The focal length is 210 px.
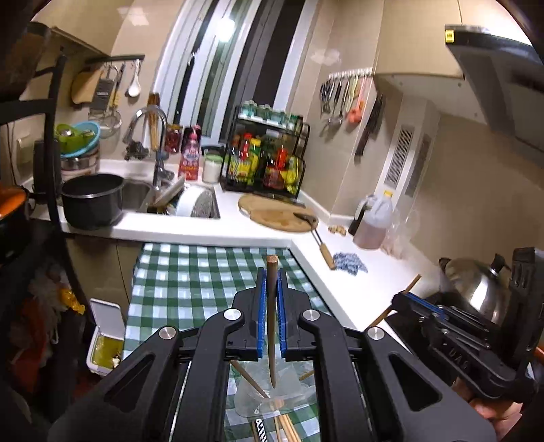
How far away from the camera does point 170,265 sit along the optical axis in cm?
50.8

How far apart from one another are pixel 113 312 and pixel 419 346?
99.7 centimetres

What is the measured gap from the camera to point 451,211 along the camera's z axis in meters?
0.645

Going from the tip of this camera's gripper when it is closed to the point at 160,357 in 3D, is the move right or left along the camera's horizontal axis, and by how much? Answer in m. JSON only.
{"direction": "left", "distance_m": 0.035}

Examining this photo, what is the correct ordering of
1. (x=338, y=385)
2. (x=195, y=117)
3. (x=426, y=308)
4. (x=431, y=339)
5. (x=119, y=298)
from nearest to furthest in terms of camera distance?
(x=338, y=385) < (x=431, y=339) < (x=426, y=308) < (x=119, y=298) < (x=195, y=117)

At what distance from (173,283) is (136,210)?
361mm

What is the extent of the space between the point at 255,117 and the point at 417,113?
75.0 centimetres

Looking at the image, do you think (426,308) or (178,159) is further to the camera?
(178,159)

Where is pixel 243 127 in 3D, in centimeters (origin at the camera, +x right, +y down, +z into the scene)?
(-14.4, -47.1, 97.6)

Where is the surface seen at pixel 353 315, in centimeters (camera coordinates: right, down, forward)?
(19.1, 22.4, 43.5)

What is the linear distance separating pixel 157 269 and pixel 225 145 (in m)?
0.841

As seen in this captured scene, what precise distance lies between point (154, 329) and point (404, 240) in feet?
2.948

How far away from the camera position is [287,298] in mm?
95

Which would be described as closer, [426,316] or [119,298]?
[426,316]

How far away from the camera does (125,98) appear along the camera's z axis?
725 mm

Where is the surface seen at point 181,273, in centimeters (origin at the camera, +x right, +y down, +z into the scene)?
(-23.7, 13.6, 49.5)

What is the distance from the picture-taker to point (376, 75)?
24.11 inches

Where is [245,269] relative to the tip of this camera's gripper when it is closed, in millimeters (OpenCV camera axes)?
(-77, 104, 456)

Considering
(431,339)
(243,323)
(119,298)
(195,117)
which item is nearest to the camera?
(243,323)

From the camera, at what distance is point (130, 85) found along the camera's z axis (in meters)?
0.695

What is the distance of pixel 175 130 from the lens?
0.925 meters

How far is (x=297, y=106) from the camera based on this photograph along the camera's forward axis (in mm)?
1066

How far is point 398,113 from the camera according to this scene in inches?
28.98

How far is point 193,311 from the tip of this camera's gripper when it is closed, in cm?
35.9

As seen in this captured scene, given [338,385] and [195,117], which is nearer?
[338,385]

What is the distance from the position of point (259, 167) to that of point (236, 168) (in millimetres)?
151

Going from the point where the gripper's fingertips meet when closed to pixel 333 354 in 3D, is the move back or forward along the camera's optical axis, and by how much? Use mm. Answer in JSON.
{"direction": "back", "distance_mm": 76}
